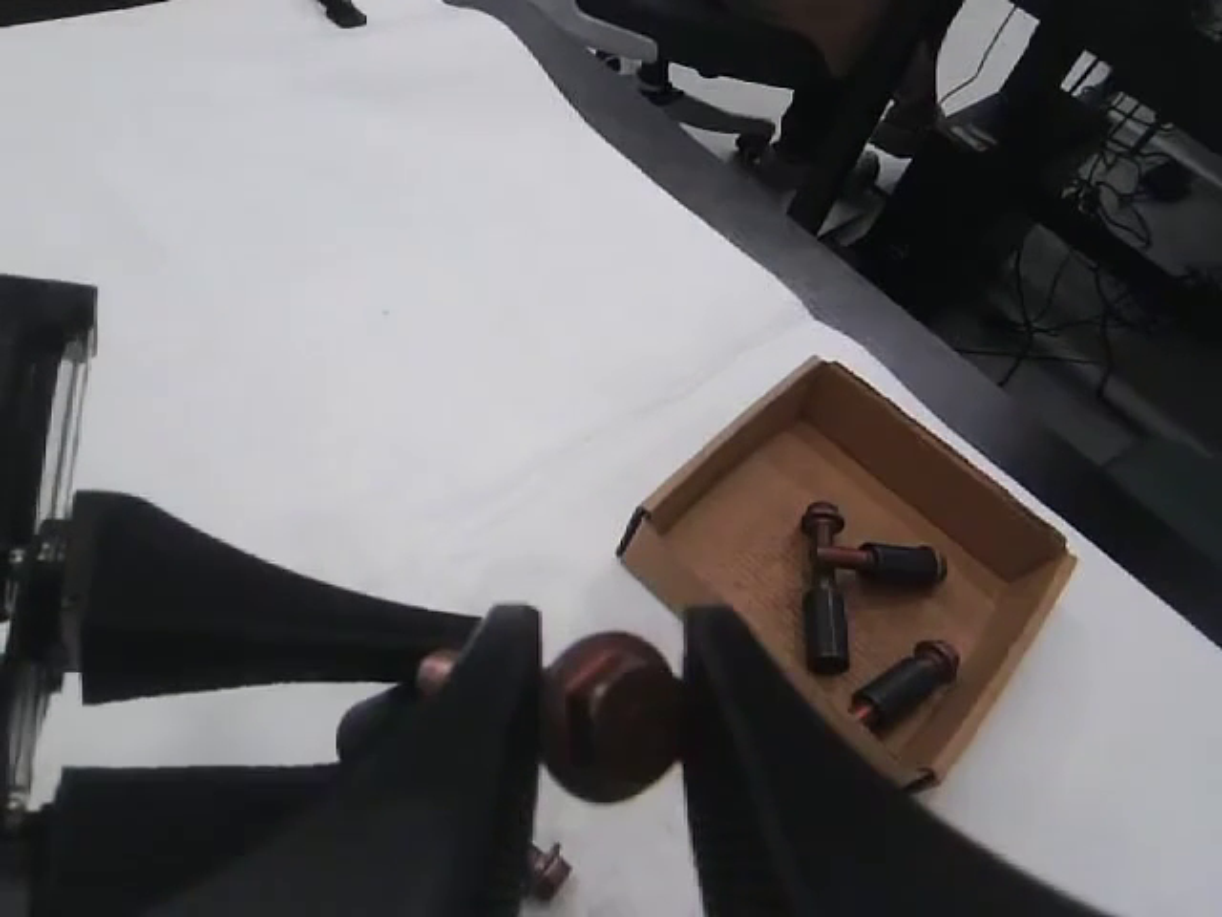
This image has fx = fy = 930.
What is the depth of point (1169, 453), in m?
1.071
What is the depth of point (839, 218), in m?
1.806
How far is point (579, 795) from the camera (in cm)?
11.1
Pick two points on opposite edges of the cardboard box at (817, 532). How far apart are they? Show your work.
Physical size ≈ 15.5 cm
Endpoints: (708, 447), (1004, 679)
Size in pixels = √((1004 - 708)² + (679 - 447)²) = 376 px
